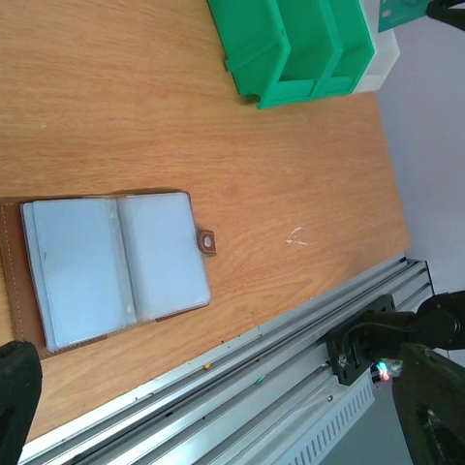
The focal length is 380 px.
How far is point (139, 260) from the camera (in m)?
0.286
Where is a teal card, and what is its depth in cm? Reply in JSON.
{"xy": [387, 21], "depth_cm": 54.1}
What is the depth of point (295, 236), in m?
0.456
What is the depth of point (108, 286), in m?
0.267
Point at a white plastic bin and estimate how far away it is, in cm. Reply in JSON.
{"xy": [386, 44], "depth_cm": 60.3}
